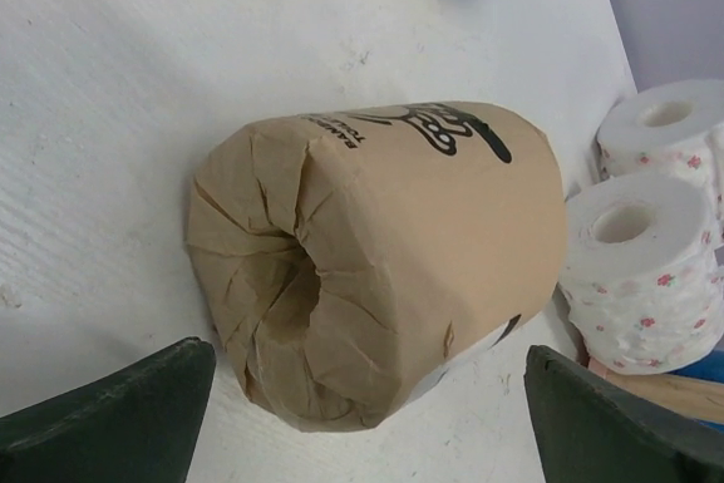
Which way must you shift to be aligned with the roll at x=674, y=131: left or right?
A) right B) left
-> A) right
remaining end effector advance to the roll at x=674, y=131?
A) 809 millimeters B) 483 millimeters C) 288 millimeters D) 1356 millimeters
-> C) 288 millimeters
